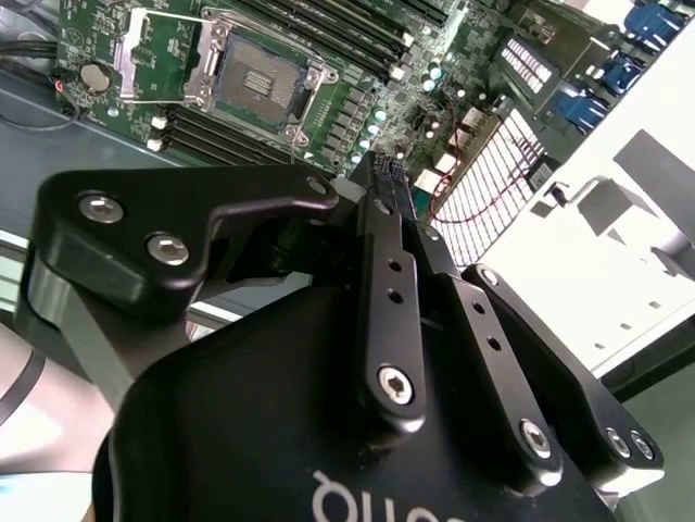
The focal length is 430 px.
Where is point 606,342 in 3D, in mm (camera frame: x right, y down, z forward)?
(312, 98, 510)

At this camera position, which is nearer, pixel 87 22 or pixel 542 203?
pixel 542 203

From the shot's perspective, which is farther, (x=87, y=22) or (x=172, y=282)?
(x=87, y=22)

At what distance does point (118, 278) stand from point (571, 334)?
1.765 feet

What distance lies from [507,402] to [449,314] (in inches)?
1.06

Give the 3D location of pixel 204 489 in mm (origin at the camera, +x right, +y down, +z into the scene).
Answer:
(-17, 28, 52)

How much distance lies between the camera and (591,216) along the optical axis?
0.377 metres

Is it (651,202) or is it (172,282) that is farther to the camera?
(651,202)

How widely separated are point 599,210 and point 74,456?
0.528m

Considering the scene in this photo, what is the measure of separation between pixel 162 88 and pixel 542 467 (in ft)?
1.158

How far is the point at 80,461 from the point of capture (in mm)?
402

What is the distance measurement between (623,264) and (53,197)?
0.496 metres

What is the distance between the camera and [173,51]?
0.313m

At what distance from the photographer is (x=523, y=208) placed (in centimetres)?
20.8

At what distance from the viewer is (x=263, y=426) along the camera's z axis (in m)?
0.063

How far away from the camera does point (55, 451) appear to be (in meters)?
0.393

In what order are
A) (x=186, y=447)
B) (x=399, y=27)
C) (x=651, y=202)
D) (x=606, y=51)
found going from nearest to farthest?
(x=186, y=447) → (x=606, y=51) → (x=399, y=27) → (x=651, y=202)

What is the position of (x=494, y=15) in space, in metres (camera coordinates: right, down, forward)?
(0.101, -0.164, 0.287)

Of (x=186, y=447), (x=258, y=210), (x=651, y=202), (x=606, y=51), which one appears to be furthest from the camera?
(x=651, y=202)

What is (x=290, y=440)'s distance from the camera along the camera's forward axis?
63mm

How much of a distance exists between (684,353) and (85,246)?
7.121 ft

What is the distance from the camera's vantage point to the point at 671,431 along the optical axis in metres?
1.710

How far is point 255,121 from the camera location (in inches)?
13.40
